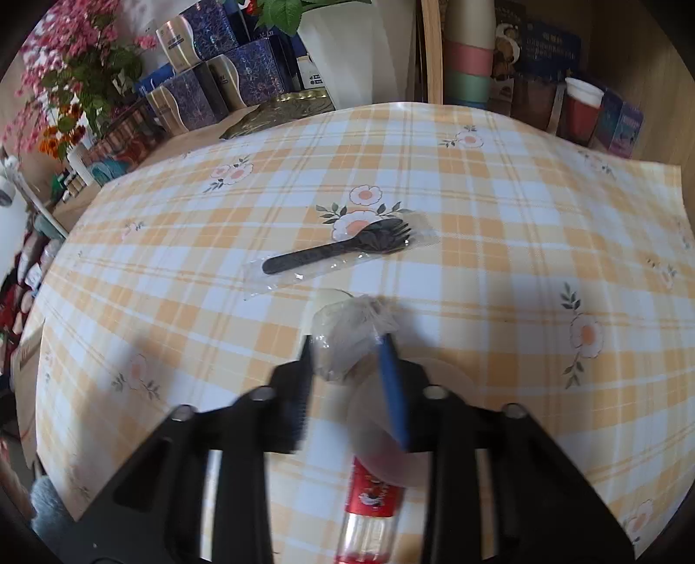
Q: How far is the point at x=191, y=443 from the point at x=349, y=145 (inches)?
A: 11.1 in
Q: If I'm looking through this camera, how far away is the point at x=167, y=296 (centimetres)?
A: 18.7 cm
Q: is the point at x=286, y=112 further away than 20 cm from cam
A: yes
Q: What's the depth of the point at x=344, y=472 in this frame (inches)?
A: 4.2 in
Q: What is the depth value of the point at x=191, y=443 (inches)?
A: 2.2 in
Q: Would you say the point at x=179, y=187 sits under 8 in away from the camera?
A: no
